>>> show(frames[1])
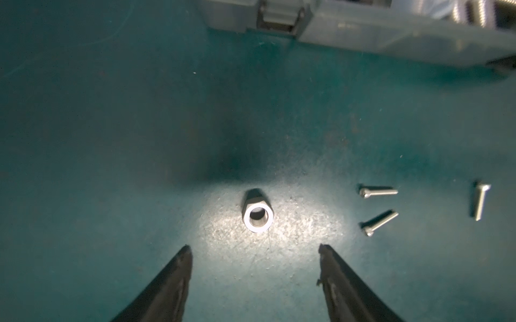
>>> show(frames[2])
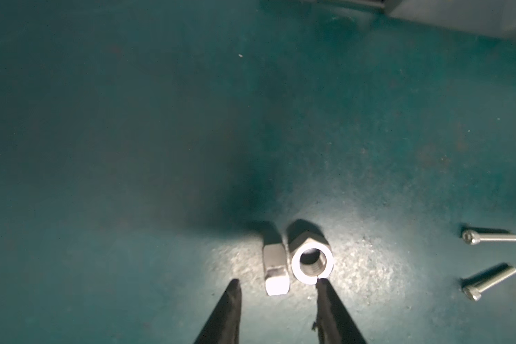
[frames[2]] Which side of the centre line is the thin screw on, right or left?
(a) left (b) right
(b) right
